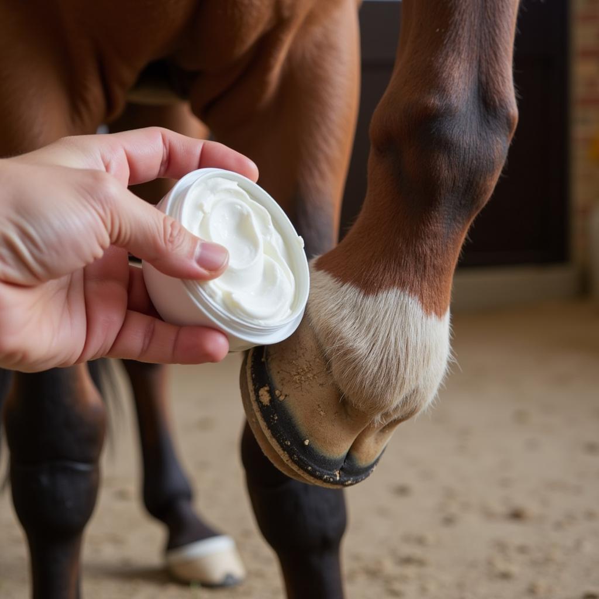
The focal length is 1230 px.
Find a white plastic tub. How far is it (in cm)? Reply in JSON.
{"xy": [192, 292], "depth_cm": 53.2}
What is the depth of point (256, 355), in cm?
59.7
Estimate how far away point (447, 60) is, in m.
0.567
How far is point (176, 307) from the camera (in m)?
0.547
